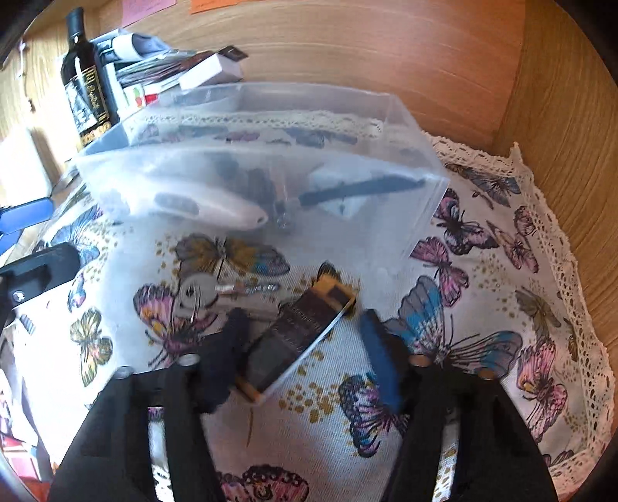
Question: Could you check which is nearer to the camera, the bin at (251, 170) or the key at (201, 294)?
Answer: That's the bin.

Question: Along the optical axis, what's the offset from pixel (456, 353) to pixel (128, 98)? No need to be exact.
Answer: My estimate is 5 inches.

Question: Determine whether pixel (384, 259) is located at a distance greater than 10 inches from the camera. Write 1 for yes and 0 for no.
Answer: 0

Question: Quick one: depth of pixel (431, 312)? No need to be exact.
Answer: 5 inches from the camera.

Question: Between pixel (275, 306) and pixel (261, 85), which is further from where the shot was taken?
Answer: It would be pixel (261, 85).

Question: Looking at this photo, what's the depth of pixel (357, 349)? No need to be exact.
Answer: The camera is 4 inches from pixel (357, 349).

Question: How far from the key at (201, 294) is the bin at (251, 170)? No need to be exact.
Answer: My estimate is 3 inches.

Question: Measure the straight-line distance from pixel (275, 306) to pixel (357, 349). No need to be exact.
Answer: They're about 2 inches apart.

